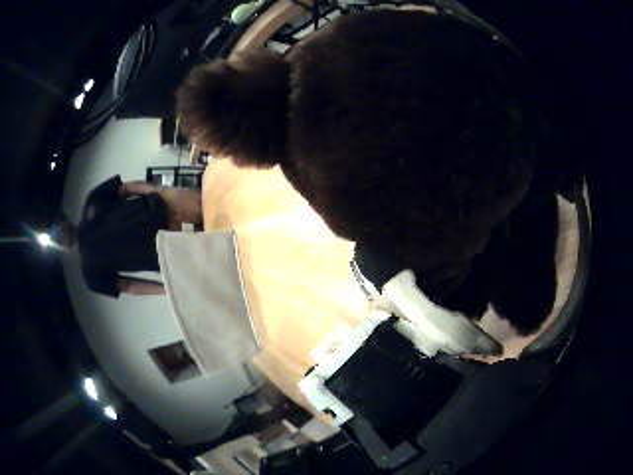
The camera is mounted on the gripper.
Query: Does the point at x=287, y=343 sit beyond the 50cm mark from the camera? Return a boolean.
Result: false
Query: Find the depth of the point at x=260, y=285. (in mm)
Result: Somewhere near 246mm.
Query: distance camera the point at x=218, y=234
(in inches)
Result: That's 10.4in.
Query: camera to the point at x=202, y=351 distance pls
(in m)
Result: Maybe 0.204m.
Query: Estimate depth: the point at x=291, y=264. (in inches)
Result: 7.0in from the camera.
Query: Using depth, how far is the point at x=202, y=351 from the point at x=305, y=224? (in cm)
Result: I get 33.8cm.
